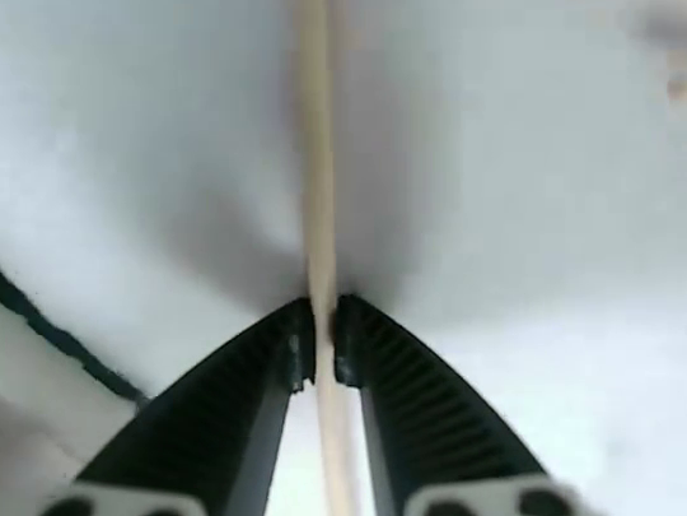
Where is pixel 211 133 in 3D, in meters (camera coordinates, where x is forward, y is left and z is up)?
(0.115, 0.026, 0.025)

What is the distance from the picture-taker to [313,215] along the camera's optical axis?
0.12 metres

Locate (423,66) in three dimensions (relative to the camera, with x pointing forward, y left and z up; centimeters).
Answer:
(10.4, -1.4, 3.5)

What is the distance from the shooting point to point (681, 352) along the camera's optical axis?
0.13m

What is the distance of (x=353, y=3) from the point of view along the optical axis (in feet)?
0.33

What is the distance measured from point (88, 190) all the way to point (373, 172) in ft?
0.20

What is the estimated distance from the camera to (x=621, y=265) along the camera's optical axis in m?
0.12

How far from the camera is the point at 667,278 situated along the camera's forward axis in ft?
0.40

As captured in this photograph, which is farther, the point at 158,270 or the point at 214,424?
the point at 158,270

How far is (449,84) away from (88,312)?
0.332 feet

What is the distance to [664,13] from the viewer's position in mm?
94

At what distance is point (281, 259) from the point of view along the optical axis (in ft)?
0.42

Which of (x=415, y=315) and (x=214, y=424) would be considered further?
(x=415, y=315)

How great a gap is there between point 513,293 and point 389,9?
0.07 meters

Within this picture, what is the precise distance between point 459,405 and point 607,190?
52 millimetres

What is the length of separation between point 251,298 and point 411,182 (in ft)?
0.16

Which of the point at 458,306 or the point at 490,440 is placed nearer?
the point at 490,440

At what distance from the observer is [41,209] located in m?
0.13

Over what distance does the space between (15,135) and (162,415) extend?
0.07 m

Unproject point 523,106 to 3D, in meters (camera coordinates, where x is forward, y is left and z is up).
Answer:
(0.105, -0.033, 0.028)

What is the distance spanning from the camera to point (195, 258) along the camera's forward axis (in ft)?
0.43
